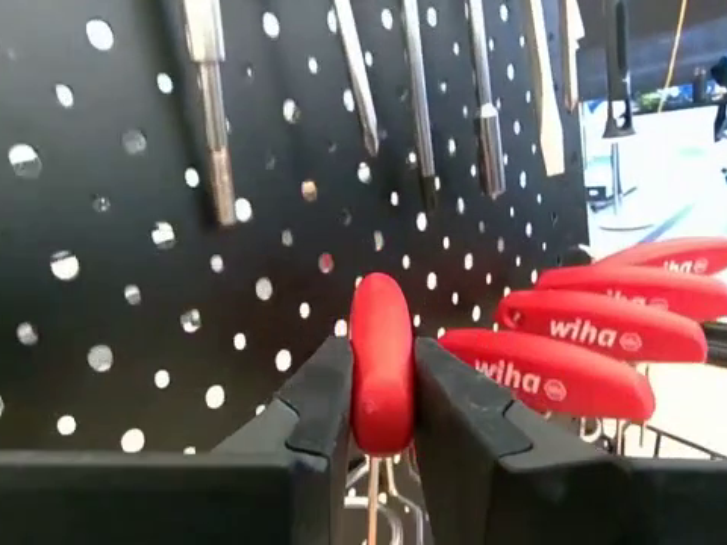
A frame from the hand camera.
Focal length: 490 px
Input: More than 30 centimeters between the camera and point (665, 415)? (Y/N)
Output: Y.
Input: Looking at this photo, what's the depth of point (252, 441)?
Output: 6.1 centimeters.
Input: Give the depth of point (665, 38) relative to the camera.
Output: 369.8 centimeters.
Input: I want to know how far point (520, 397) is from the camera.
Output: 20.2 centimeters.
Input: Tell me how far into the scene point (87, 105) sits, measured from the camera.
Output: 10.9 centimeters.
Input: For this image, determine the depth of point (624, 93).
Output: 346.9 centimeters.
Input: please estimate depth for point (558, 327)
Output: 22.6 centimeters.
